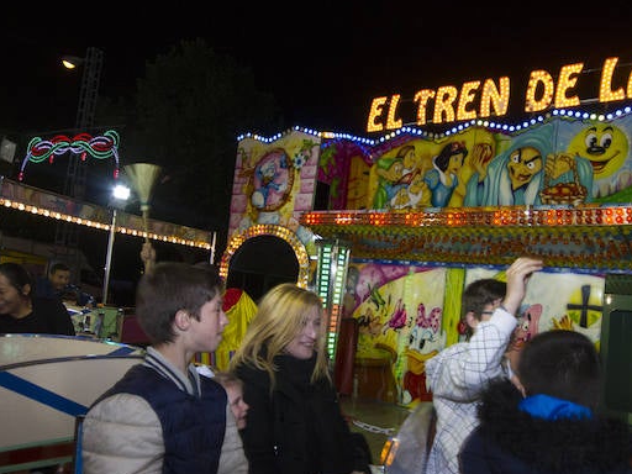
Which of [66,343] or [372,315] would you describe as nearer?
[66,343]

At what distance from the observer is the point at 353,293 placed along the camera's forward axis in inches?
502

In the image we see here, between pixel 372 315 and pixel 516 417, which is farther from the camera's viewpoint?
pixel 372 315

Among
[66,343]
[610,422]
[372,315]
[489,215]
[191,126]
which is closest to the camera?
[610,422]

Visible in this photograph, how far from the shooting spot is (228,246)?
1414 centimetres

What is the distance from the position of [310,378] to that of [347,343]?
9.34 meters

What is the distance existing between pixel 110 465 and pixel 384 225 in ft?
27.7

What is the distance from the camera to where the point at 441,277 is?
1161cm

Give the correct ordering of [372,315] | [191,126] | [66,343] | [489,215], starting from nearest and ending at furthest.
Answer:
[66,343]
[489,215]
[372,315]
[191,126]

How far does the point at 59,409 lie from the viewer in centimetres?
331

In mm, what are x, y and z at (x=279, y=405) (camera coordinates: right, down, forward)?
(-148, 707, 2561)

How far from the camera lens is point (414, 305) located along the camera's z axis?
38.8 ft

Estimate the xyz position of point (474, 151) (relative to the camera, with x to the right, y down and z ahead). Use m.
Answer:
(3.01, -1.62, 11.36)

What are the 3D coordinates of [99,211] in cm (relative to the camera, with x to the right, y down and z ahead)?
(-440, -51, 1307)

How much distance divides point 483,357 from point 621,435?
2.97 feet

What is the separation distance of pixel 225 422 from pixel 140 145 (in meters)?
23.4

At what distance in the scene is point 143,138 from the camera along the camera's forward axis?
2421 centimetres

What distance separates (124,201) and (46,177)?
33.8 ft

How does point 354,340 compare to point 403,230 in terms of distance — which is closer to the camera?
point 403,230

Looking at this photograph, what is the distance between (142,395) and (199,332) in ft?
1.08

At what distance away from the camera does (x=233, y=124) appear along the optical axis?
24.6 metres

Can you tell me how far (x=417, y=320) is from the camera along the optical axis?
38.4 ft

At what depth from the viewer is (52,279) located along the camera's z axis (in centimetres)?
911
